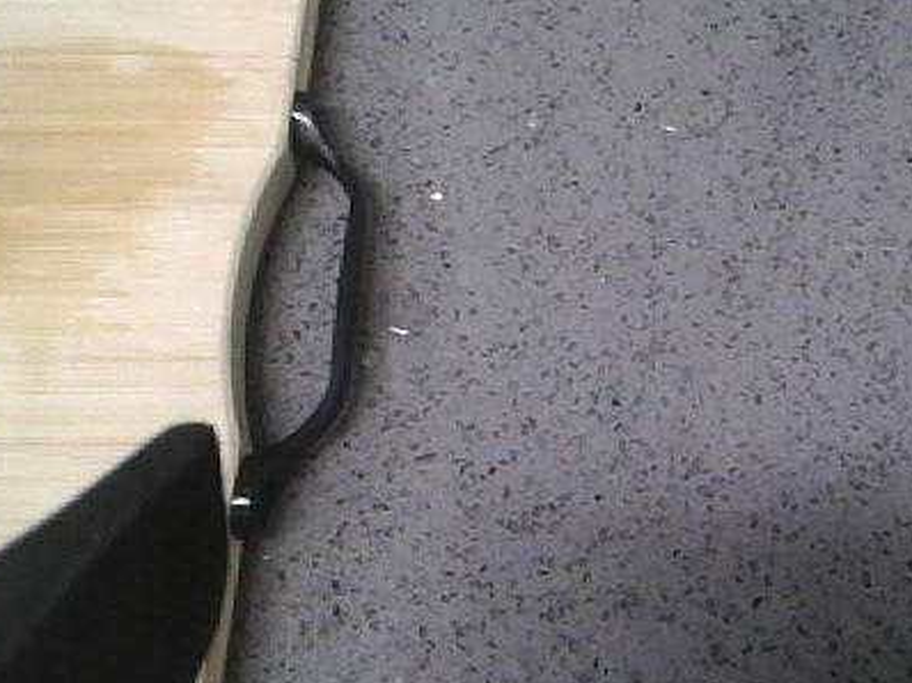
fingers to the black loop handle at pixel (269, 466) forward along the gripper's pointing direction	0.115 metres
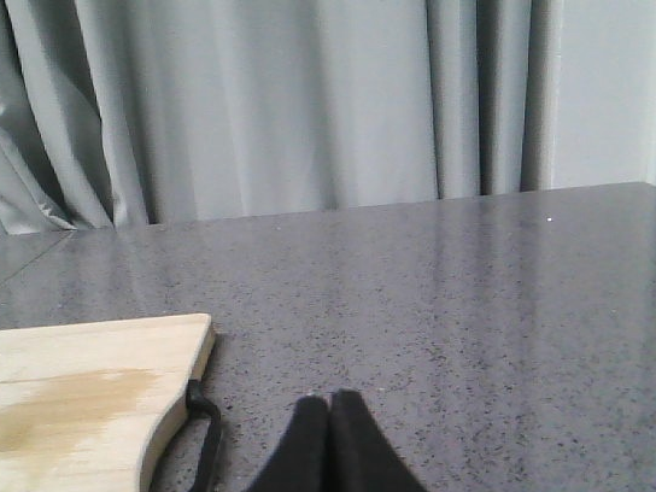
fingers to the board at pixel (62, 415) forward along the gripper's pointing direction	0.149 metres
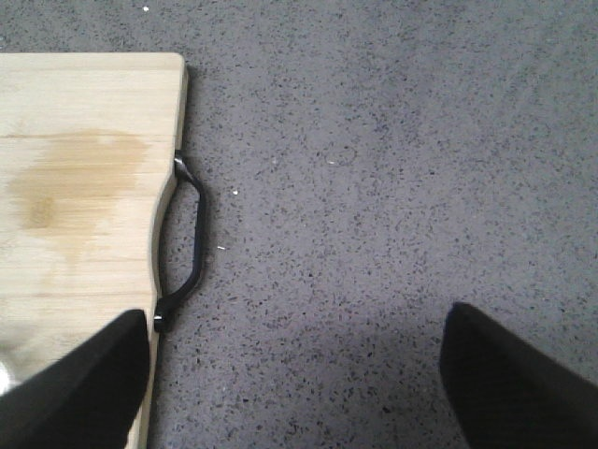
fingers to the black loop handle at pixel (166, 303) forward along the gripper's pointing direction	0.118 metres
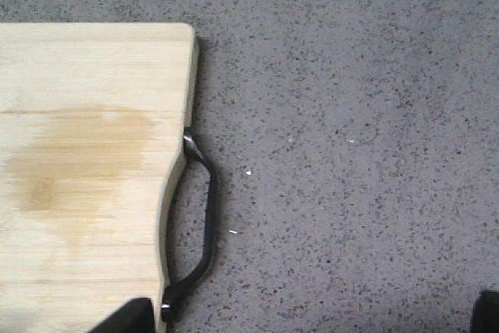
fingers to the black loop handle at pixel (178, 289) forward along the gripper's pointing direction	0.119 metres
